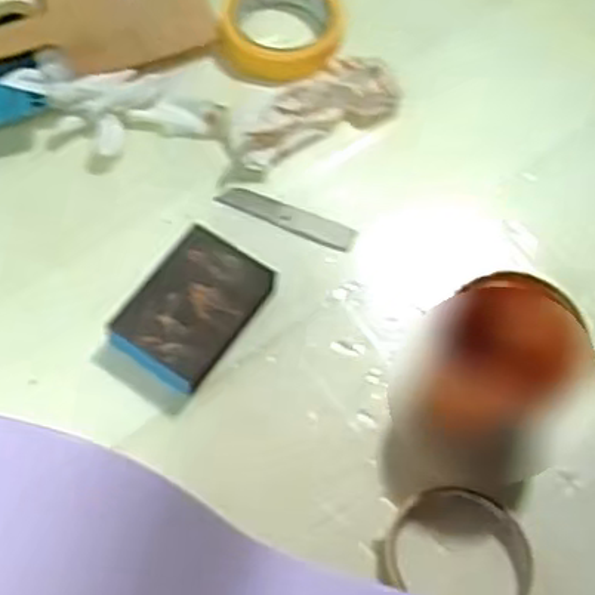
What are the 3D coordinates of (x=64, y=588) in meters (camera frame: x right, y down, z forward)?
(-0.056, 0.070, 0.222)

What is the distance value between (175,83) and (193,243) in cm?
15.6

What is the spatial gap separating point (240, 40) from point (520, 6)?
240 millimetres

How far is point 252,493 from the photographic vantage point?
0.586m

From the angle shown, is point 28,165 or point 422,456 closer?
point 422,456

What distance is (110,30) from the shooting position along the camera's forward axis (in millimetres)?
702

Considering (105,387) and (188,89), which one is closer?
(105,387)

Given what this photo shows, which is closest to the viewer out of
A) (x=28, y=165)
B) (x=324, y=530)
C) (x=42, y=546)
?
(x=42, y=546)

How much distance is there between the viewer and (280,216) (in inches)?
25.64

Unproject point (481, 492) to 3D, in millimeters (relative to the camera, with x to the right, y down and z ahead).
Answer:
(113, 119, 581)

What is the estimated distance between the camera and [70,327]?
0.600 metres

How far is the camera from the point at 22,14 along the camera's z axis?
2.230 ft

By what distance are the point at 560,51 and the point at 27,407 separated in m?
0.502

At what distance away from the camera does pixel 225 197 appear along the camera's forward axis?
2.206 ft

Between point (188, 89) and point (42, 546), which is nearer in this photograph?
point (42, 546)

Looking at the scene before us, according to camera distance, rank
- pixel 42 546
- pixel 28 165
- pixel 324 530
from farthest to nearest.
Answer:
pixel 28 165
pixel 324 530
pixel 42 546

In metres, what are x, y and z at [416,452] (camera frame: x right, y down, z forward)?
(0.076, 0.099, 0.602)

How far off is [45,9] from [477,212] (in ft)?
1.212

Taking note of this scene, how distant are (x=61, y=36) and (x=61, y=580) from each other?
1.827 ft

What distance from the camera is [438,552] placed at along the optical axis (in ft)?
1.823

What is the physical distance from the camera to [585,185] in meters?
0.697

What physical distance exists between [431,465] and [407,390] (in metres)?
0.049

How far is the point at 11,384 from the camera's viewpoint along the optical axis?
58.3 centimetres
